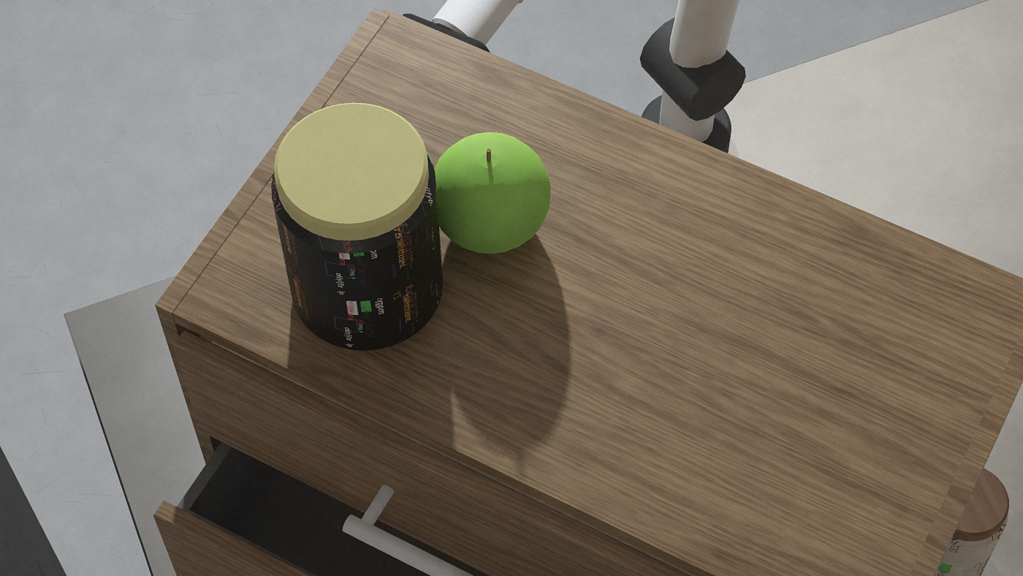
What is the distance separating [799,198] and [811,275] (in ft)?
0.18

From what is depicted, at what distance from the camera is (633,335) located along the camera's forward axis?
1.11m

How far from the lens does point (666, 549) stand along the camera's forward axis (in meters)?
1.04

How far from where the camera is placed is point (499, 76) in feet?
3.98

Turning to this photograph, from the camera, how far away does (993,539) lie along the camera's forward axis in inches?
63.92

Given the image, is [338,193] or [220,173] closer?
[338,193]

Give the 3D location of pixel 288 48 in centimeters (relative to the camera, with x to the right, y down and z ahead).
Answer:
(-35.1, -37.8, 306.9)

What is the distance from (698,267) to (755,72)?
1.95 metres

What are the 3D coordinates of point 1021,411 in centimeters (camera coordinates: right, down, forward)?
(47.3, 11.4, 180.2)

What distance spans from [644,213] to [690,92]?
2.227 feet

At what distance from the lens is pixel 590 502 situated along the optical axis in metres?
1.06

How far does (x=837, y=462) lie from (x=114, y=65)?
2185 mm

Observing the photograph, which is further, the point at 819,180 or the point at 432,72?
the point at 819,180

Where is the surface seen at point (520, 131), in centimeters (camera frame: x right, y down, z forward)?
(0.6, -9.6, 119.0)

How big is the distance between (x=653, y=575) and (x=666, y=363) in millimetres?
125

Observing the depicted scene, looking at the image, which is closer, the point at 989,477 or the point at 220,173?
the point at 989,477

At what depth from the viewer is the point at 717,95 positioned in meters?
1.84

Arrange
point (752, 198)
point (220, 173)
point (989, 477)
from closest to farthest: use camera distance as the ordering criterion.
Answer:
point (752, 198) → point (989, 477) → point (220, 173)

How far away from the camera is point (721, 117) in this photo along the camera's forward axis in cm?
193.7

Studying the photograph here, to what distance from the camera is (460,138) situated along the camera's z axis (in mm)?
1188

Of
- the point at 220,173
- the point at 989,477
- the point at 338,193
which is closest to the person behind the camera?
the point at 338,193

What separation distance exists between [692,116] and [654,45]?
3.00 inches

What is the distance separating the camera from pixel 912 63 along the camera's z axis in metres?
2.01
